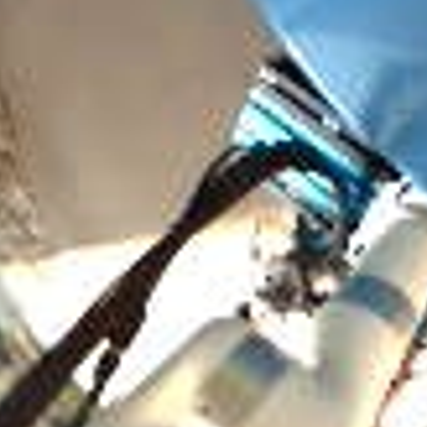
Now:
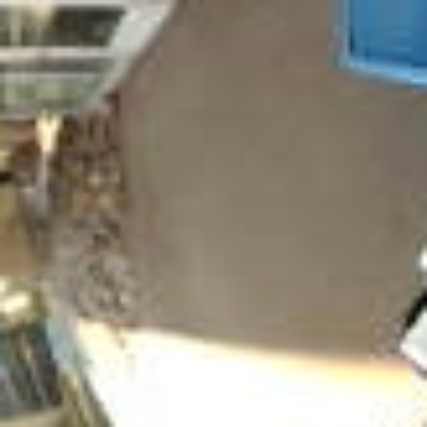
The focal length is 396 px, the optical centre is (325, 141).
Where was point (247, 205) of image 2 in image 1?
[119, 96]
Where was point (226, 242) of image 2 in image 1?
[108, 138]
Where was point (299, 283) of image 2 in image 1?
[177, 160]
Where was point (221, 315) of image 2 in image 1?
[119, 213]
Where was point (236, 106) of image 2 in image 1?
[93, 0]
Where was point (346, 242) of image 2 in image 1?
[209, 109]
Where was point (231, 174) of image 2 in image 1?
[100, 69]
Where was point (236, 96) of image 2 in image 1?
out of view
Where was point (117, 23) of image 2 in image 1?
out of view
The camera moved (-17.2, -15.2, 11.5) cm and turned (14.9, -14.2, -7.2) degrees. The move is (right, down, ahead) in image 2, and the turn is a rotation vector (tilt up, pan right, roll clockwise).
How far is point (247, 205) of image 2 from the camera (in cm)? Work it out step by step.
Same point in image 1: (119, 96)
Lens distortion: too large to triangulate
Depth ~ 219.3 cm
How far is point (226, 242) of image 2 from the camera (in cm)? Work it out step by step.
Same point in image 1: (108, 138)
Lens distortion: too large to triangulate
Depth ~ 241.9 cm
